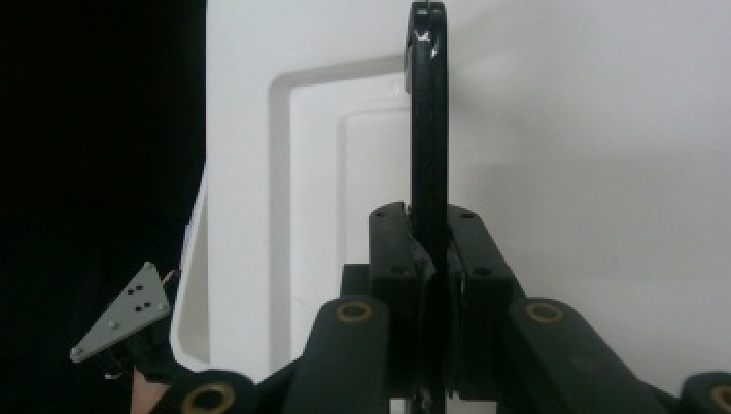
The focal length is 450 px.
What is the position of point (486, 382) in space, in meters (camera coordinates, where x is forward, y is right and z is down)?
(0.078, 0.021, 0.031)

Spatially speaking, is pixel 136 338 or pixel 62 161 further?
pixel 62 161

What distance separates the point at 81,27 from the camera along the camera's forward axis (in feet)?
3.394

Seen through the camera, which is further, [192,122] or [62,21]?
[192,122]

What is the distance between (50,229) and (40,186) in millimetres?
97

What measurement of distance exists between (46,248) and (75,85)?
1.206 ft

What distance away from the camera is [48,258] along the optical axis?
100.8cm

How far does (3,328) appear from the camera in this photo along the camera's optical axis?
94.7 centimetres

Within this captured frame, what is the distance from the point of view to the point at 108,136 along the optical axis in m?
1.083

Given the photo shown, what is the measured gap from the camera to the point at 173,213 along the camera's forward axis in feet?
4.062

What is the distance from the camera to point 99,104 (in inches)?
41.98

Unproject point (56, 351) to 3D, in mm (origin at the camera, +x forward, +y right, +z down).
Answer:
(1028, -698, 327)

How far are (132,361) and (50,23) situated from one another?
946 mm

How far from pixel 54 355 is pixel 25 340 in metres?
0.072

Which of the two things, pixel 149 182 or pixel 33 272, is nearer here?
pixel 33 272

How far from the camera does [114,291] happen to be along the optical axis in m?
1.119

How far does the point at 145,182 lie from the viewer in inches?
45.97

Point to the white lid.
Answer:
(614,174)

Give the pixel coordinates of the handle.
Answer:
(431, 122)
